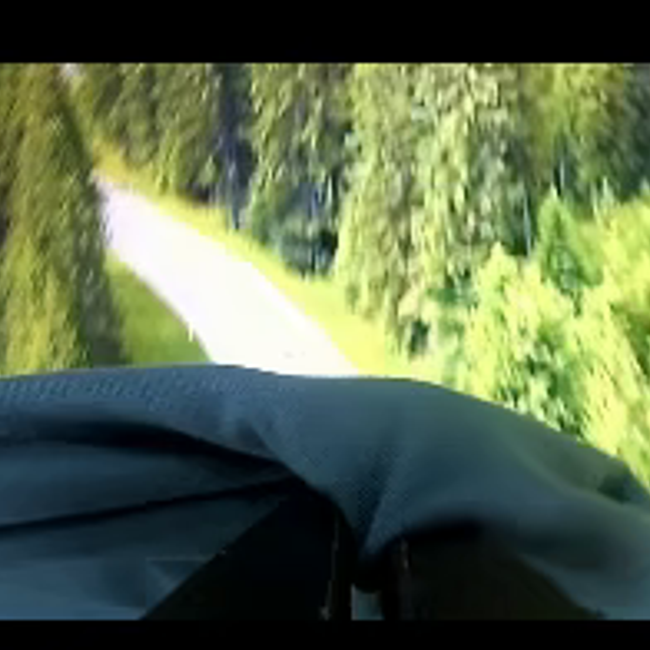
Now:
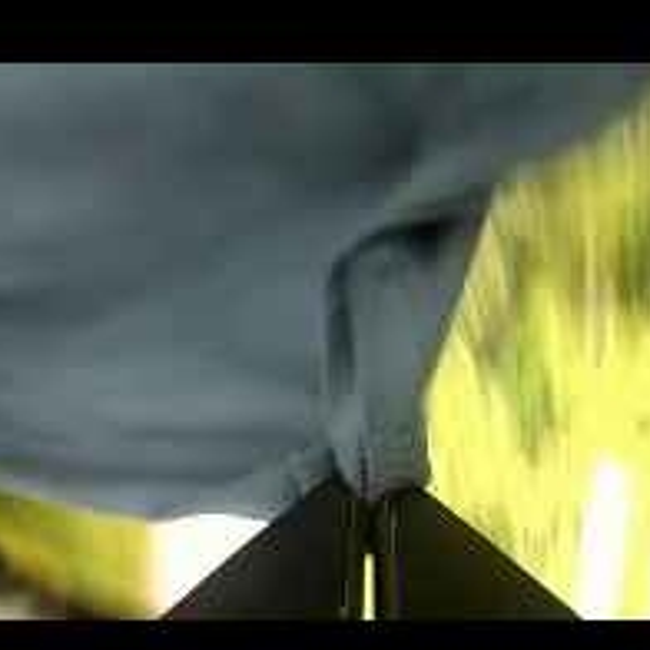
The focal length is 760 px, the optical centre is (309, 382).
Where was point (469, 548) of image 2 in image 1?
on the gripper
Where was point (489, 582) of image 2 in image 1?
on the gripper
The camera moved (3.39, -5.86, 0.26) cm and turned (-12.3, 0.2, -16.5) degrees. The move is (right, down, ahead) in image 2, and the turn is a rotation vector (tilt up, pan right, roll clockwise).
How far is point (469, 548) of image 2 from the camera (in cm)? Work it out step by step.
Same point in image 1: it moves with the camera, so can't triangulate
Depth by eye ≈ 12.6 cm
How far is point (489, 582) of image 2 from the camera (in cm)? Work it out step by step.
Same point in image 1: it moves with the camera, so can't triangulate
Depth by eye ≈ 11.6 cm
